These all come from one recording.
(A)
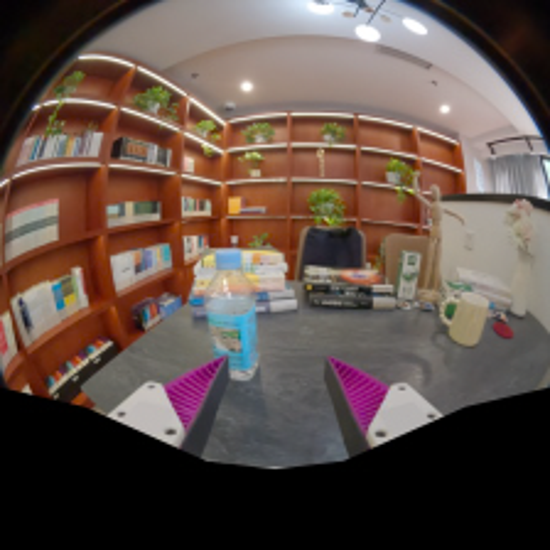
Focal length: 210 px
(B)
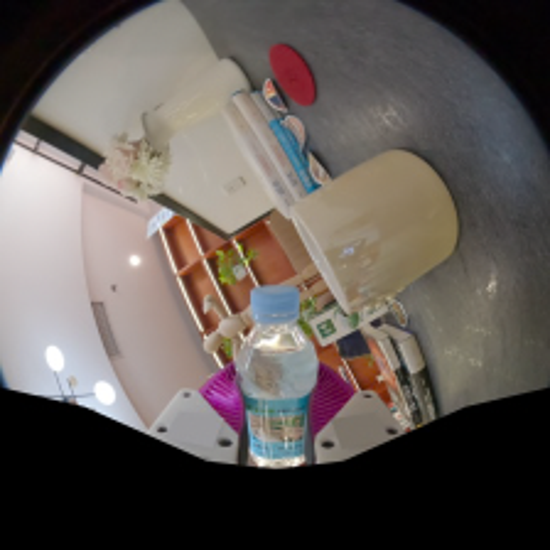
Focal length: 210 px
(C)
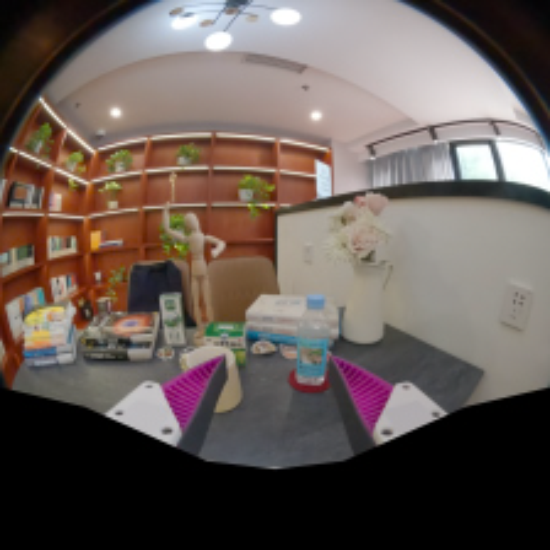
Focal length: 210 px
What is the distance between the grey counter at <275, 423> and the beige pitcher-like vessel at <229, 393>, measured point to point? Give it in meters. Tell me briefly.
About 0.09 metres, straight-line.

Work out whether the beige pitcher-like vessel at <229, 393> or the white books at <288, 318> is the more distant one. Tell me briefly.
The white books.

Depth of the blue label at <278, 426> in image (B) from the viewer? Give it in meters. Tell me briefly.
Approximately 0.10 metres.

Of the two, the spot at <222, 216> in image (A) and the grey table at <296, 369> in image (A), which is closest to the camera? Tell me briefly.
Looks like the grey table at <296, 369> in image (A).

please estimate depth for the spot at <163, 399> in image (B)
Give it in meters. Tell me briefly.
1.45 metres or so.

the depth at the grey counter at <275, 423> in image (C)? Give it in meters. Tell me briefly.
Approximately 0.27 metres.

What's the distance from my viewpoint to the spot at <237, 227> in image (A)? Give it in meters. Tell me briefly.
Approximately 2.67 metres.

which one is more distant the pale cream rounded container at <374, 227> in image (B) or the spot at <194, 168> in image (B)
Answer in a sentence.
The spot at <194, 168> in image (B) is further away.

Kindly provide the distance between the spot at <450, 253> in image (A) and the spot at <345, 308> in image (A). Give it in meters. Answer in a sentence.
The distance is about 0.99 metres.

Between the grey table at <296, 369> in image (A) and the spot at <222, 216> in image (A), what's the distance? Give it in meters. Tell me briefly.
Somewhere around 2.47 metres.

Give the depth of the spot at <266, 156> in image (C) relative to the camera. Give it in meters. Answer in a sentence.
I'd estimate 2.39 metres.

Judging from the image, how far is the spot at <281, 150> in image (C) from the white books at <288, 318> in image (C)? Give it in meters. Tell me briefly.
Looks like 2.51 metres.

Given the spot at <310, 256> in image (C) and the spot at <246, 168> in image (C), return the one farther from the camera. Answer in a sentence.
The spot at <246, 168> in image (C) is farther.

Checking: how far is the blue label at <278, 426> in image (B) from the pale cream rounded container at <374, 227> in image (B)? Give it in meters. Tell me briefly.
~0.12 metres

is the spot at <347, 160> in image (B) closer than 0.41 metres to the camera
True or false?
True

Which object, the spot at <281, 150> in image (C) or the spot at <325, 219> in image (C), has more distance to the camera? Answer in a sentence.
It would be the spot at <281, 150> in image (C).

